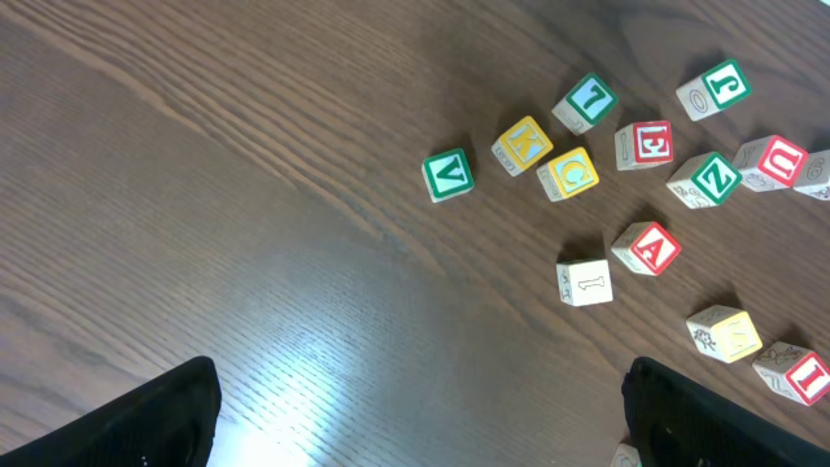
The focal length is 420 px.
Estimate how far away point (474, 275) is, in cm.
33.2
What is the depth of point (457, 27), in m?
0.336
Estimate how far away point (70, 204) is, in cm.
32.7
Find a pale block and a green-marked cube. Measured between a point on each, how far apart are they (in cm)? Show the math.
Pale block: at (584, 276), depth ≈ 30.3 cm
Green-marked cube: at (448, 177), depth ≈ 30.2 cm
Offset in the image plane ≈ 12.2 cm
Depth offset = 30.3 - 30.2 = 0.1 cm
Straight-line distance = √(offset in the image plane² + depth offset²) = √(12.2² + 0.1²) = 12.2 cm
